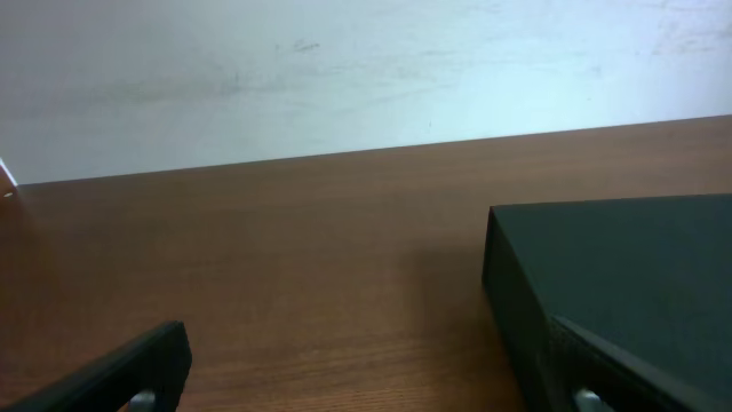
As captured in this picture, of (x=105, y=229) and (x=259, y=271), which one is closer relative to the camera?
(x=259, y=271)

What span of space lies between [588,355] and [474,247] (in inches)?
12.66

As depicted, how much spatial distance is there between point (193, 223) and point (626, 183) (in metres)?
0.557

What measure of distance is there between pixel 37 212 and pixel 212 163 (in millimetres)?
247

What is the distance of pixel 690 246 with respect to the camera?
242 mm

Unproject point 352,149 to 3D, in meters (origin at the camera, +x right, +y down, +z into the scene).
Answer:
(-0.025, -0.096, 0.624)

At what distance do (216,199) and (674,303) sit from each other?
0.500 meters

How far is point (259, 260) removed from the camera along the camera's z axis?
0.397 meters

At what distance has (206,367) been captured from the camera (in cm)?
28.7

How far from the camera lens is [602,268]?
232 millimetres

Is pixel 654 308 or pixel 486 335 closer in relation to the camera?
pixel 654 308

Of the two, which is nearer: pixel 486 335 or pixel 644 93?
pixel 486 335

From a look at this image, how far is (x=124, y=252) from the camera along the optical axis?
1.404 feet

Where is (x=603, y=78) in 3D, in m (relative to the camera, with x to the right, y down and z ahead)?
(0.375, -0.204, 0.585)

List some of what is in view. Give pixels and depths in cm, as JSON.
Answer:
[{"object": "pale wall", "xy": [344, 69], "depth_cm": 55.6}, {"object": "container", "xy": [618, 263], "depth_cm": 23.4}]

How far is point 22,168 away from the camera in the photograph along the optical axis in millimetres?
603

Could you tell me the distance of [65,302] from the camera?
1.187 ft

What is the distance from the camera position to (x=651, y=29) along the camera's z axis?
54.9 cm
